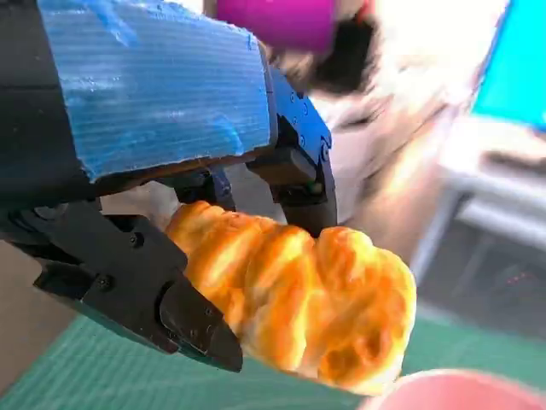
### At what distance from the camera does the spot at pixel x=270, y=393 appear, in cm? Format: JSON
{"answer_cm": 28.2}

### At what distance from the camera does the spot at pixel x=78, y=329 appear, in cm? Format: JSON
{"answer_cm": 30.4}

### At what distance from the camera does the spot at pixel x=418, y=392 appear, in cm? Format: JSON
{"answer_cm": 20.7}

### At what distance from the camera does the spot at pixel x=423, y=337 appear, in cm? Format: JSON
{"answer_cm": 37.2}

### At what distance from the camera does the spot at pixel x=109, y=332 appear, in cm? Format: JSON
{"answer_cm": 30.8}

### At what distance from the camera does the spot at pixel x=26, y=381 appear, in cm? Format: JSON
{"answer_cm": 25.5}

